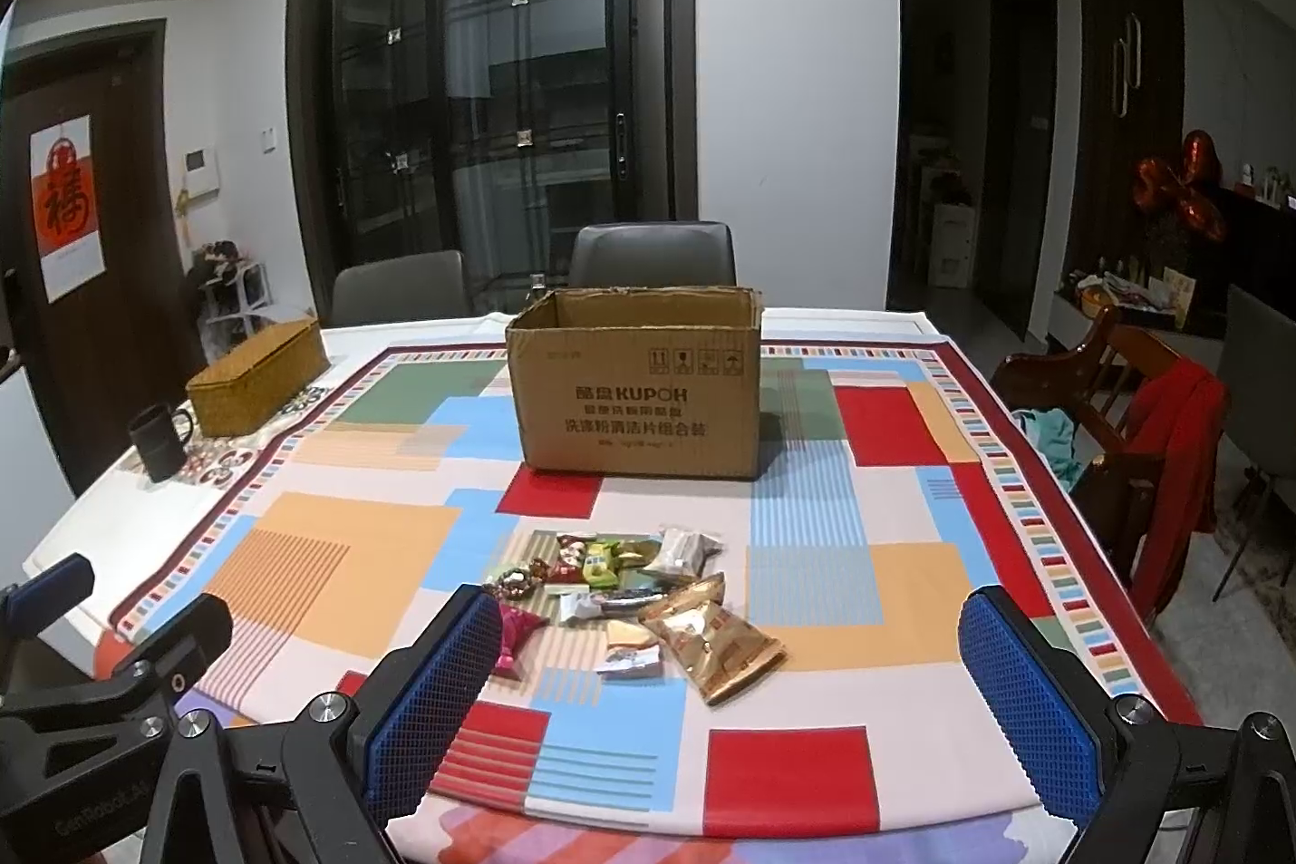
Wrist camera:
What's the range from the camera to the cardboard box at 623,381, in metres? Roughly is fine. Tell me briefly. From the viewpoint of this photo, the cardboard box at 623,381 is 0.48 metres away.
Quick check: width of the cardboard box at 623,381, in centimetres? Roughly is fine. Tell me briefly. To fit around the cardboard box at 623,381, the fingers should spread 23 centimetres.
